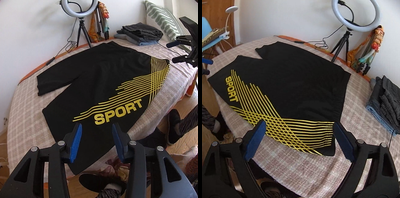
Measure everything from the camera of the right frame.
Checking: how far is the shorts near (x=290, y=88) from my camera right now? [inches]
11 in

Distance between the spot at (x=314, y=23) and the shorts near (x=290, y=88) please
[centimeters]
55 cm

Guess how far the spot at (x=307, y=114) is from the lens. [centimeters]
23 cm

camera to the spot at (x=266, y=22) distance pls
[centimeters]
70 cm

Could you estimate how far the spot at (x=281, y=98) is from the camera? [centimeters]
25 cm

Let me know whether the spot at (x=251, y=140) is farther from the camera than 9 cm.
no

